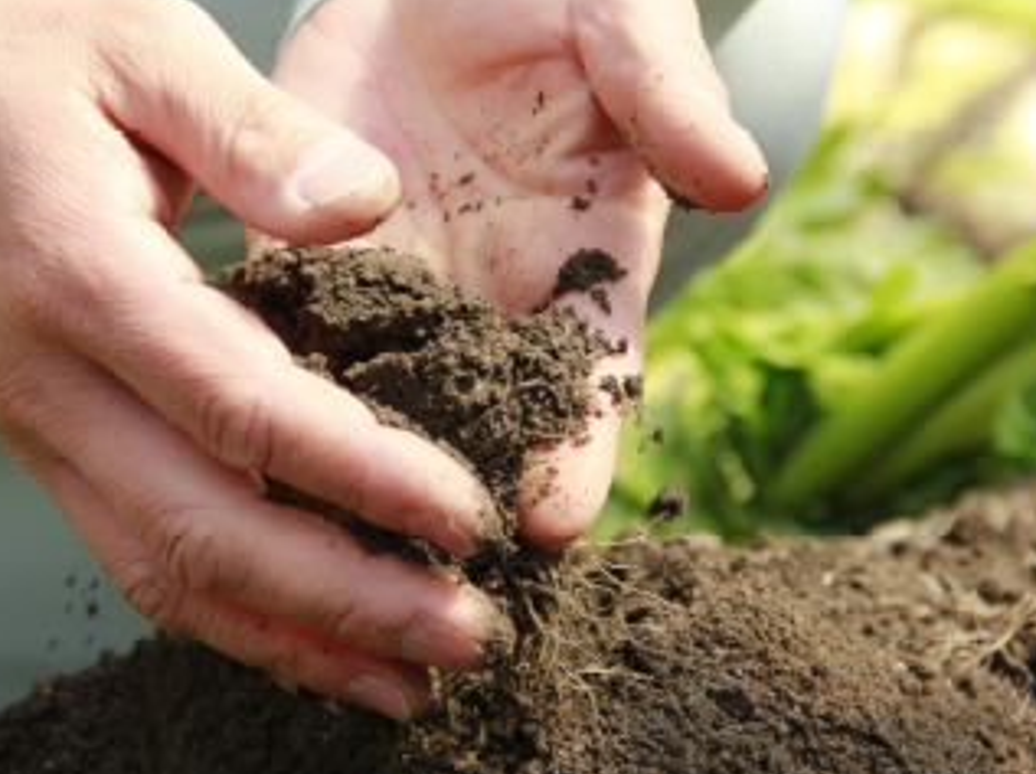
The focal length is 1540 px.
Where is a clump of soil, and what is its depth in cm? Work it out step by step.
Position in the image: (429, 364)
Edge pixels: (236, 266), (570, 435)
Size in the image = sqrt((570 - 236)^2 + (435 - 266)^2) = 374 px
Real size: about 7.0 cm
Distance from the camera = focal length * real size / size in the image = 1540 * 7.0 / 374 = 28.8 cm
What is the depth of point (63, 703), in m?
0.346
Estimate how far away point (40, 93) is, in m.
0.285
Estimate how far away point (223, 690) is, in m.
0.315
